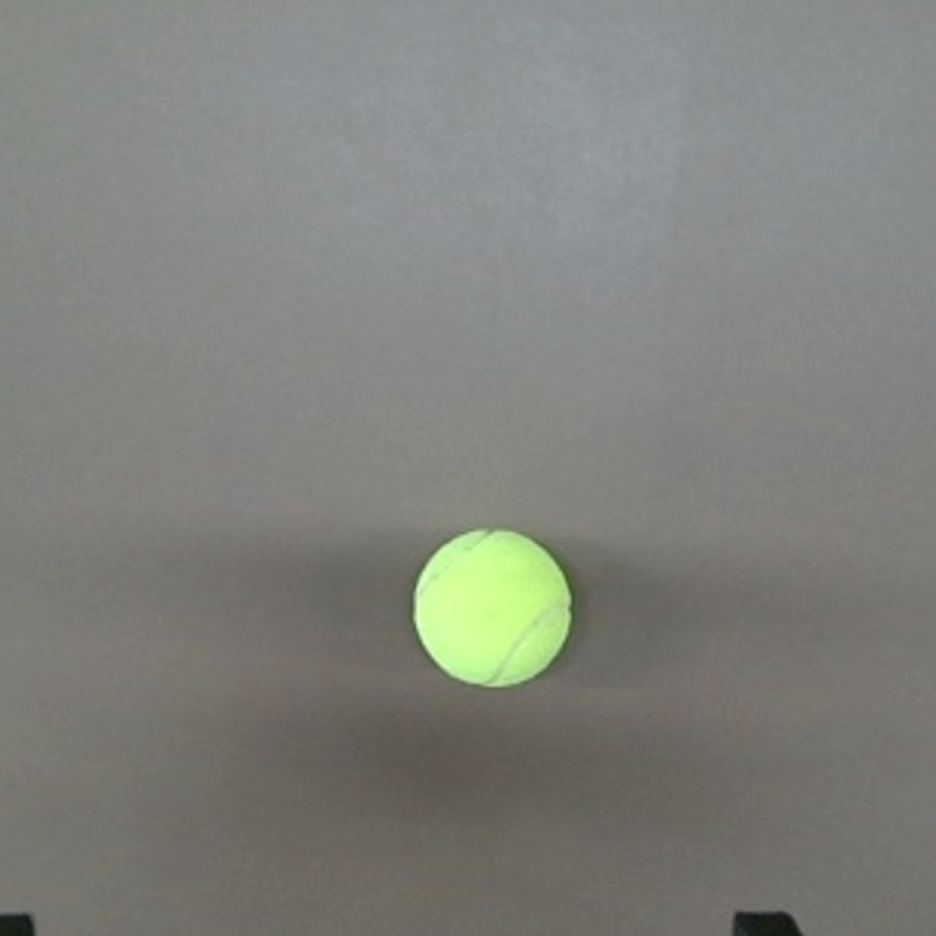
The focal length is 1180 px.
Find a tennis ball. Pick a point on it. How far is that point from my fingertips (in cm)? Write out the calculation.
Where the fingertips would meet: at (388, 932), depth ≈ 16.4 cm
Tennis ball: at (490, 597), depth ≈ 47.8 cm
Ahead = object depth − fingertip depth = 47.8 − 16.4 = 31.4 cm
Right of the fingertips ≈ 2.2 cm
Down from the fingertips ≈ -1.8 cm
Total distance = √(ahead² + right² + down²) = √(31.4² + 2.2² + (-1.8)²) = 31.5 cm
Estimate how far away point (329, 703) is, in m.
0.539
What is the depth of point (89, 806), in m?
0.554
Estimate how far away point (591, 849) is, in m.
0.542
